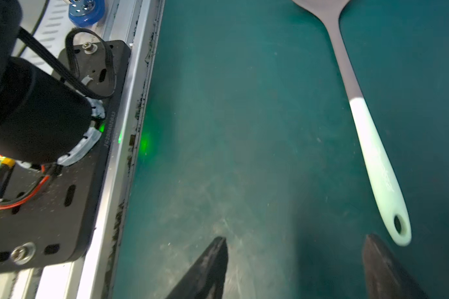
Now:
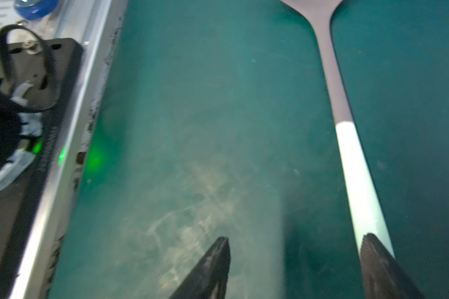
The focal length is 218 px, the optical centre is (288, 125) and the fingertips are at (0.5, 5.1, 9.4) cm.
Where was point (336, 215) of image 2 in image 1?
[353, 173]
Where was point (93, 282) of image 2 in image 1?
[157, 231]
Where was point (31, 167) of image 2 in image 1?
[99, 143]
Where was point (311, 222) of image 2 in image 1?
[333, 179]
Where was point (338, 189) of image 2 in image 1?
[354, 152]
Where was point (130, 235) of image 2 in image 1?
[185, 193]
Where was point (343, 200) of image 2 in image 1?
[358, 160]
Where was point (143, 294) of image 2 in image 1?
[200, 238]
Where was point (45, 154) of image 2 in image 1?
[108, 134]
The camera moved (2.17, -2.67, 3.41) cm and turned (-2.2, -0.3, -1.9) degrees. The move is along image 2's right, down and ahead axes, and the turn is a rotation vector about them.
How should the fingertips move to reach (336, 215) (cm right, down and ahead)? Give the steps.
Same point in image 1: (353, 173)
Lens distortion: small
Without the rotation = (353, 173) rotated by (2.2, 0.3, 1.9) degrees = (352, 166)
Shift in y = 166 - 215 = -49 px
Pixels from centre = 166 - 125 = 41 px
Depth = (focal length · move down - pixels from centre · move ahead) / shift = (218 · (-2.67) - 41 · 3.41) / (-49) = (-582.06 - 139.81) / (-49) = -721.87 / (-49) = 14.7 cm
Right of the camera ≈ 3.2 cm
Down from the camera ≈ 5.7 cm
Offset = (right, down, depth) - fingertips = (3.2, 5.7, 14.7) - (0.5, 5.1, 9.4) = (2.7, 0.6, 5.3) cm
Is that point where the fingertips would close? no
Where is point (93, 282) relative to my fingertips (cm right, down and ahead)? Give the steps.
Same point in image 1: (157, 231)
Lens distortion: small
Without the rotation = (157, 231) rotated by (2.2, 0.3, 1.9) degrees = (158, 216)
Shift in y = 216 - 282 = -66 px
Pixels from centre = 216 - 125 = 91 px
Depth = (focal length · move down - pixels from centre · move ahead) / shift = (218 · (-2.67) - 91 · 3.41) / (-66) = (-582.06 - 310.31) / (-66) = -892.37 / (-66) = 13.5 cm
Right of the camera ≈ -12.1 cm
Down from the camera ≈ 9.1 cm
Offset = (right, down, depth) - fingertips = (-12.1, 9.1, 13.5) - (0.5, 5.1, 9.4) = (-12.6, 4.0, 4.1) cm
Is that point where the fingertips would close? no
